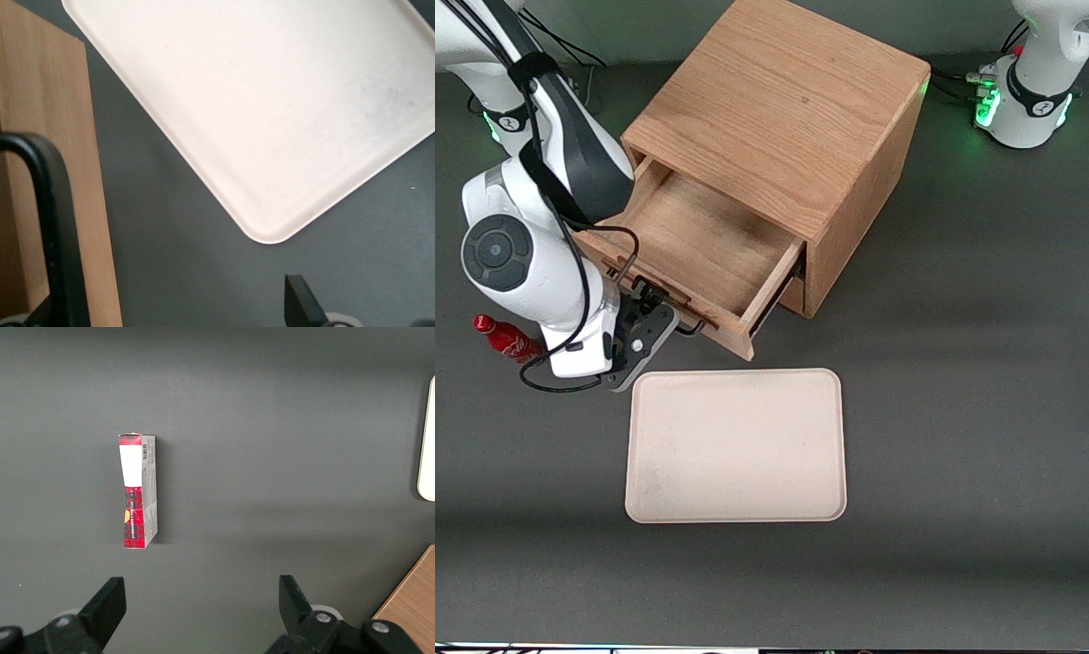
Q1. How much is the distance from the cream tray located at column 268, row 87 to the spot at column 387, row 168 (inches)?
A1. About 5.9 inches

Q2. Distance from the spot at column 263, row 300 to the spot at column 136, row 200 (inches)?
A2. About 7.3 inches

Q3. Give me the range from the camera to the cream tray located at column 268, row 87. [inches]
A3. About 14.3 inches

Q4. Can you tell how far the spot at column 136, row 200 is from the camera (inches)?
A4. About 15.5 inches

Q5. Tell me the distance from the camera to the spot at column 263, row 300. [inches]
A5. About 15.2 inches

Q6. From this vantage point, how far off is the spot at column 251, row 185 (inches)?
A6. About 14.7 inches

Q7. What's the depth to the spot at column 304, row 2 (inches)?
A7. About 13.8 inches

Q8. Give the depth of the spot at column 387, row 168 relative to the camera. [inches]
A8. About 14.1 inches

